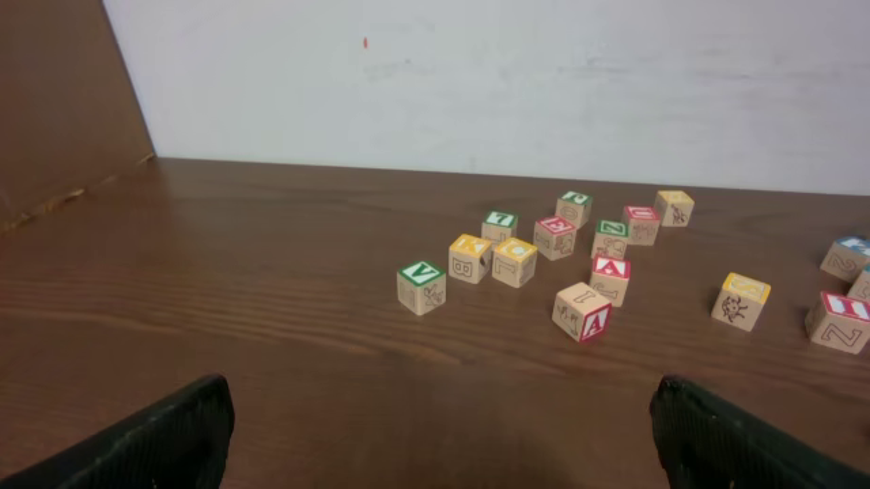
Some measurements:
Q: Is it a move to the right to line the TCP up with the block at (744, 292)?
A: Yep.
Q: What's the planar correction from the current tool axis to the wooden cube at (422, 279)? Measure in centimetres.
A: Left by 1.3 cm and down by 10.9 cm.
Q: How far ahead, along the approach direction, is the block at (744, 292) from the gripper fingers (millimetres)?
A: Approx. 220 mm.
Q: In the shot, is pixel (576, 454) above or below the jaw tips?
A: Below.
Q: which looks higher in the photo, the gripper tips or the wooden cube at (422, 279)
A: The wooden cube at (422, 279).
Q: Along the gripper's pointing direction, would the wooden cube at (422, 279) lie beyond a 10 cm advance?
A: Yep.
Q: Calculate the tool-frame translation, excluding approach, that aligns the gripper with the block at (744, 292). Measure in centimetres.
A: Right by 23.8 cm and down by 11.2 cm.
